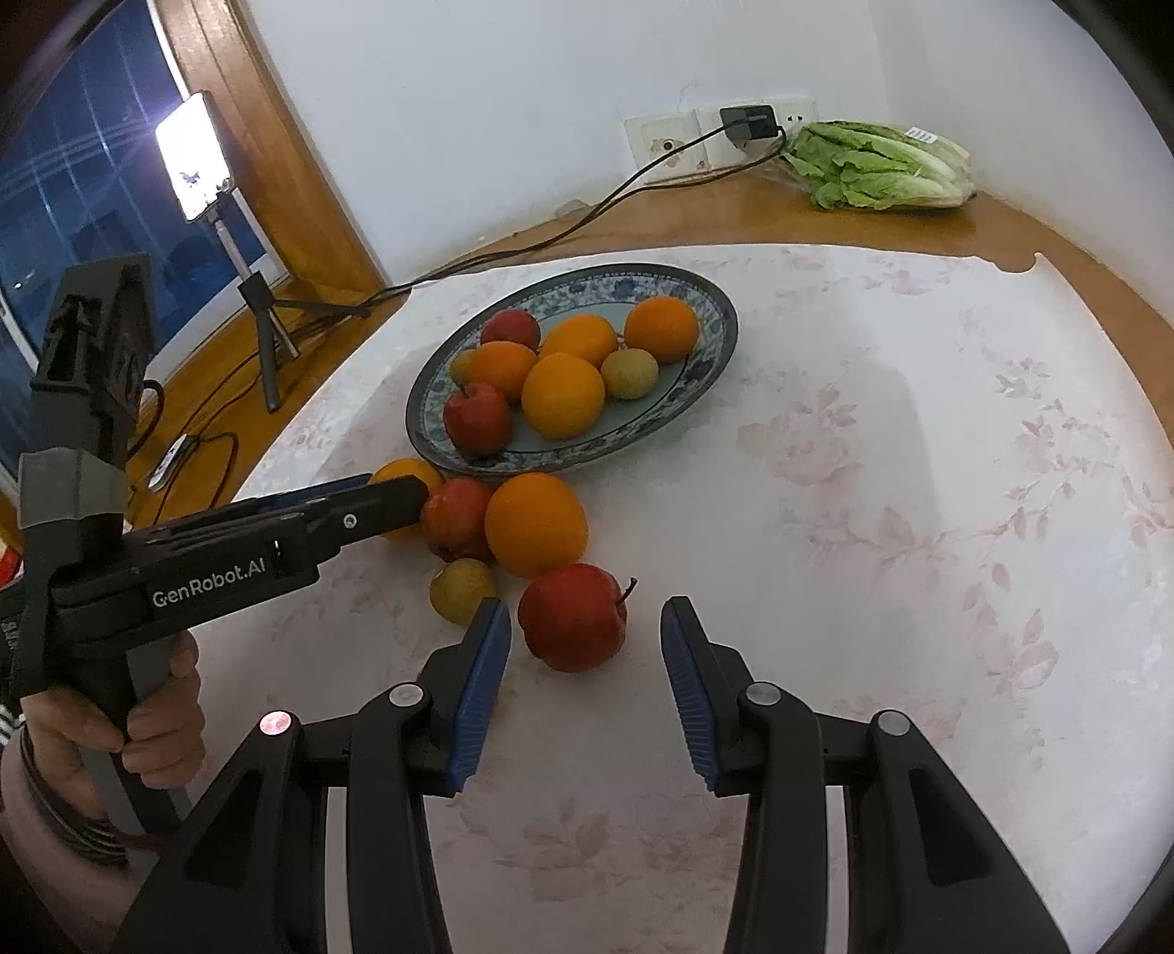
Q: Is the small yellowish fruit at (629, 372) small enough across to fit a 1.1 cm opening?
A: no
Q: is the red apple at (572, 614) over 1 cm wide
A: yes
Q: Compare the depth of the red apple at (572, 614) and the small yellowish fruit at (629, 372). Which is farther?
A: The small yellowish fruit is more distant.
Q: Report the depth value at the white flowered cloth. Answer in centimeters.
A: Roughly 13.1 cm from the viewpoint.
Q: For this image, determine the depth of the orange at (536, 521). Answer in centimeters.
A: The camera is 14.0 cm from the orange at (536, 521).
